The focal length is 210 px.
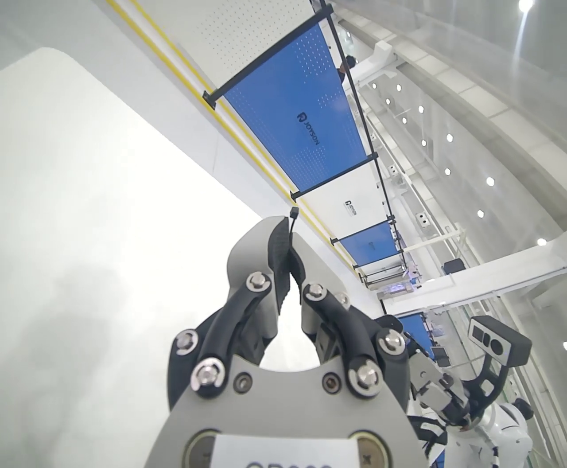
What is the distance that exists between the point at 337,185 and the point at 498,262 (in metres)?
4.402

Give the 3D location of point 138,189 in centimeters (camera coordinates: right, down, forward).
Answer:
(-19.8, -5.8, 27.2)

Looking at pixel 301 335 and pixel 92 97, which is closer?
pixel 92 97

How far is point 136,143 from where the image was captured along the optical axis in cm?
29.4

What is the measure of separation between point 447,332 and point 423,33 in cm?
694.2

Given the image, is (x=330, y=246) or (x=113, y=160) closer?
(x=113, y=160)

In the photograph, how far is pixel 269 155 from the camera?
2.341 meters

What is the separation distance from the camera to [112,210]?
233 mm

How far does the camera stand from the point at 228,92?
1.772 m

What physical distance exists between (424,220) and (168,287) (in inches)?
235.57

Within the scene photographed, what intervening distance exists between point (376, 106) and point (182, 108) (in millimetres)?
5972

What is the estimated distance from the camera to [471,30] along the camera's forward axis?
3.180m

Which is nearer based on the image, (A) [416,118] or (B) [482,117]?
(B) [482,117]

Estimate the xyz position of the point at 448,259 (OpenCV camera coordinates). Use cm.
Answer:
(388.0, 62.0, 501.2)

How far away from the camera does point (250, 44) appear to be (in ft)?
4.550

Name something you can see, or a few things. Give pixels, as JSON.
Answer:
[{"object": "black zip tie", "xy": [293, 214]}]

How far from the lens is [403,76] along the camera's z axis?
4991mm

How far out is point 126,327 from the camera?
20.3 cm
